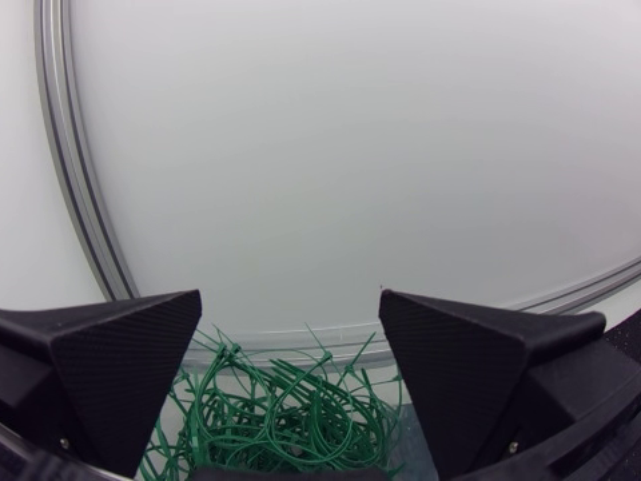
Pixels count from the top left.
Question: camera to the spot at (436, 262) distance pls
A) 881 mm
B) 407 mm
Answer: B

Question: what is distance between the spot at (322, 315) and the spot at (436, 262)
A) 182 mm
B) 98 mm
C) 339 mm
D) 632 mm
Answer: A

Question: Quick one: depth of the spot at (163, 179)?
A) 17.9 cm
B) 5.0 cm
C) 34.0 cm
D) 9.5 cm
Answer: C

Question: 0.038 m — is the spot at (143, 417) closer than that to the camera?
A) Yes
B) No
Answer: B

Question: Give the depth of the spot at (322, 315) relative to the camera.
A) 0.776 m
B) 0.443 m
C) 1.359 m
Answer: B

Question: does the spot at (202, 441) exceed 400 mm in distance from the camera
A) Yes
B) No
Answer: B

